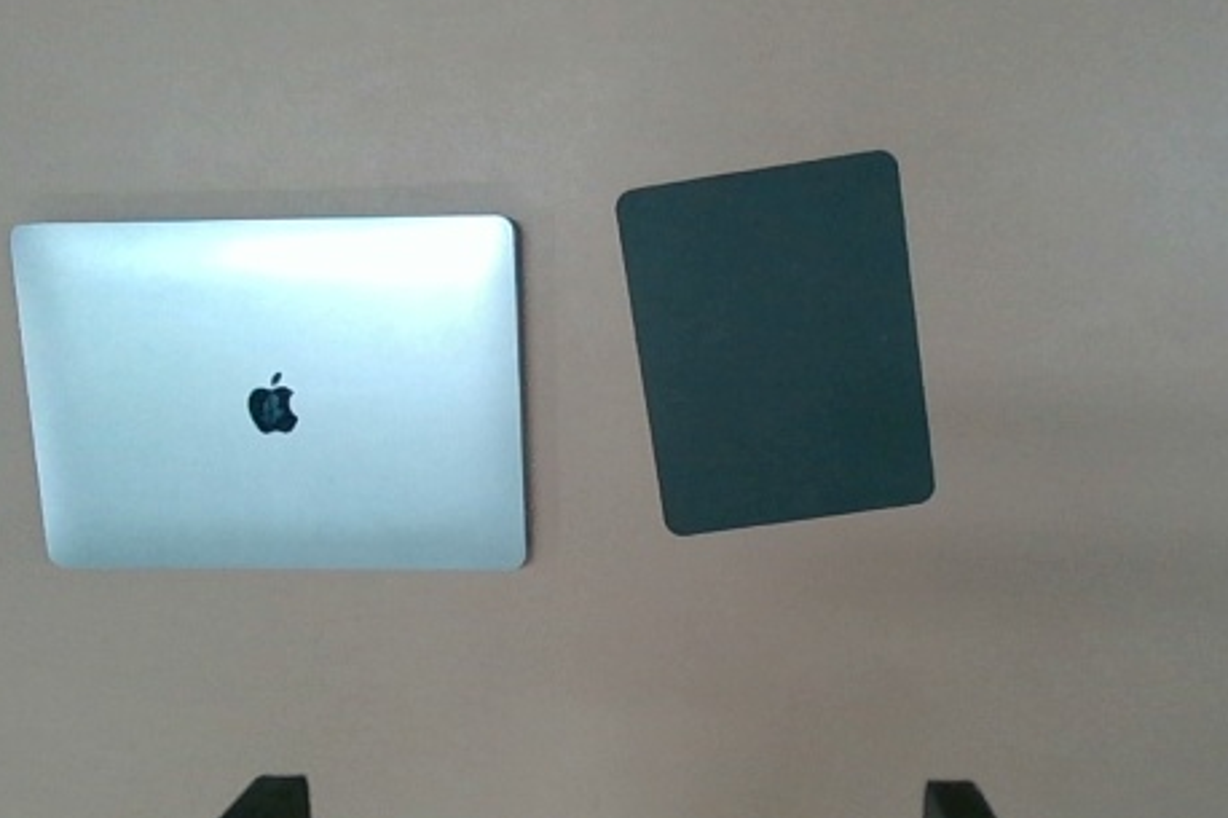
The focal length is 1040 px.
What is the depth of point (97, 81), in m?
0.60
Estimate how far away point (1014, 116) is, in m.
0.59
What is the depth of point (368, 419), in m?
0.62
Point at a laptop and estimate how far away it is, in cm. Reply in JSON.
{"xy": [264, 390], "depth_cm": 62.1}
